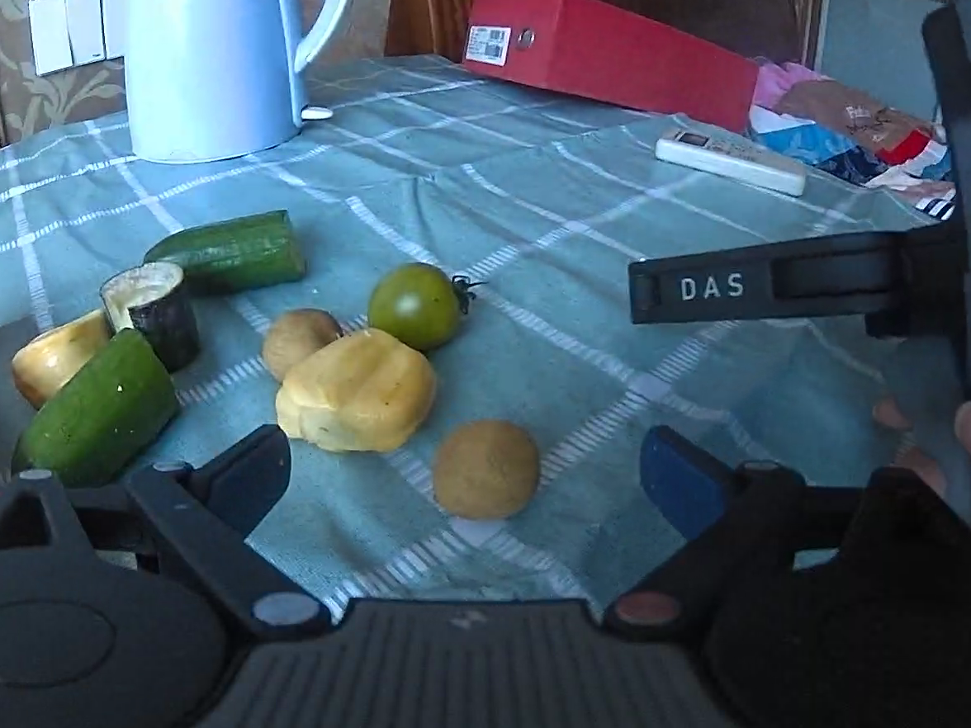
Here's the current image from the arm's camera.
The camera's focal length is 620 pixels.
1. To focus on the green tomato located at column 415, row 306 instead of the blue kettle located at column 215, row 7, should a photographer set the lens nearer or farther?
nearer
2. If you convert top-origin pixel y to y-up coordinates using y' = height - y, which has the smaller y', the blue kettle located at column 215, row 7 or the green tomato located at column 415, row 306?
the green tomato
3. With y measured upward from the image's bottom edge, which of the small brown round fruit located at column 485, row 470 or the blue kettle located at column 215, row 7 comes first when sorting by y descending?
the blue kettle
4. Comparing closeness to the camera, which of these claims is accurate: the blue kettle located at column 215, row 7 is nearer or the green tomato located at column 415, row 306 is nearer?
the green tomato is nearer
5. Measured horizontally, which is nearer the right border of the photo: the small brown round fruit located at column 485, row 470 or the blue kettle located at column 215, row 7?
the small brown round fruit
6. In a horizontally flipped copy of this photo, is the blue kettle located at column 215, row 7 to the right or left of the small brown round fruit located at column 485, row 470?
right
